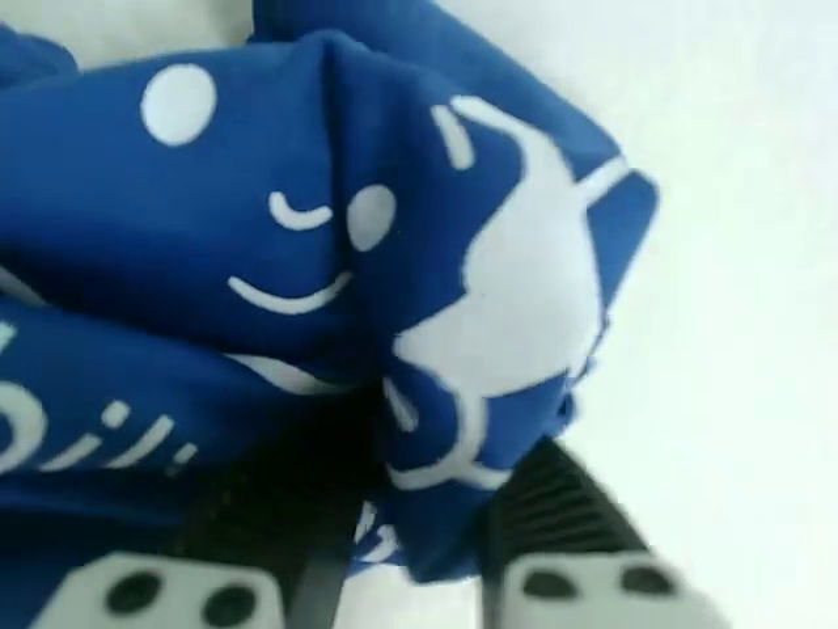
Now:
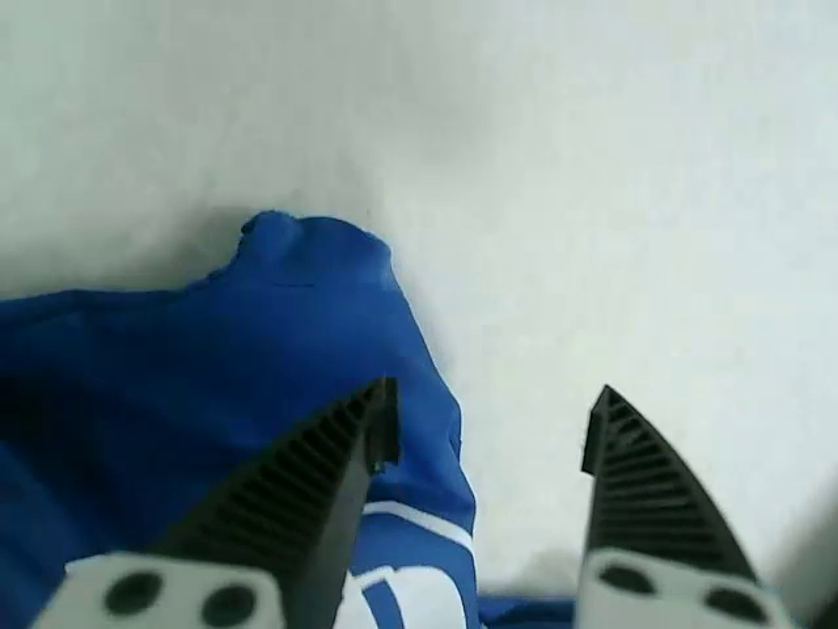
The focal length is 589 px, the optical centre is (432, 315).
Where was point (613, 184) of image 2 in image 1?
out of view
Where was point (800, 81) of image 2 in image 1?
out of view
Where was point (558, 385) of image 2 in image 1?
out of view
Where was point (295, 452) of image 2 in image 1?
on the gripper
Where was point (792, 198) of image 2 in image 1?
out of view
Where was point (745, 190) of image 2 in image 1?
out of view
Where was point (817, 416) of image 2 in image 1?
out of view
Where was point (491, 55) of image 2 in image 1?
out of view
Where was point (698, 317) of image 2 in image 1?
out of view
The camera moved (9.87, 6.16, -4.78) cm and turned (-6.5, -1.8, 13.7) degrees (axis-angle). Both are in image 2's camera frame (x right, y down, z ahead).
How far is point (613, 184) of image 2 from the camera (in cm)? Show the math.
Same point in image 1: out of view, so can't triangulate
Depth by eye ≈ 19.7 cm
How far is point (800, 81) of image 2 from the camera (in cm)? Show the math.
Same point in image 1: out of view, so can't triangulate
Depth by eye ≈ 19.7 cm
